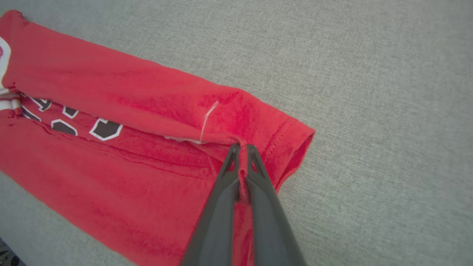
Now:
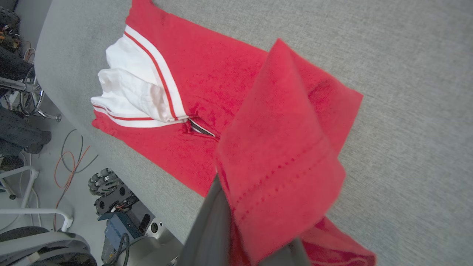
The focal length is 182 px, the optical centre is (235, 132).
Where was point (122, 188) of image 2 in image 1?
[14, 261]
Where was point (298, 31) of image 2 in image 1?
[183, 39]
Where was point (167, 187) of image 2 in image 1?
[44, 221]
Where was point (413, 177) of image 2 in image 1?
hidden
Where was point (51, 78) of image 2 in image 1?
out of view
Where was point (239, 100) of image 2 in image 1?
[125, 97]
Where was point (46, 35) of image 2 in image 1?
out of view
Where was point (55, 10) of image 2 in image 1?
out of view
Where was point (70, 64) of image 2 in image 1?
out of view
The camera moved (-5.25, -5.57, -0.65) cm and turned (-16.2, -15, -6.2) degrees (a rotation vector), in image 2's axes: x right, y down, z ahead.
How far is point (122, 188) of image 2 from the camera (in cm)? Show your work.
Same point in image 1: (14, 261)
Lens distortion: too large to triangulate
Estimated depth ~ 52.1 cm
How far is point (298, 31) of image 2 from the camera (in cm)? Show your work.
Same point in image 1: (183, 39)
Lens distortion: small
With the camera's turn undone = (183, 39) rotated by (16.2, 15, 6.2) degrees = (242, -38)
Parallax in y = -38 - 31 = -69 px
Pixels from centre = -38 - 132 = -170 px
Depth = (focal length * move down - pixels from centre * move ahead) / parallax = (182 * (-5.57) - (-170) * (-0.65)) / (-69) = (-1013.74 - 110.5) / (-69) = -1124.24 / (-69) = 16.3 cm
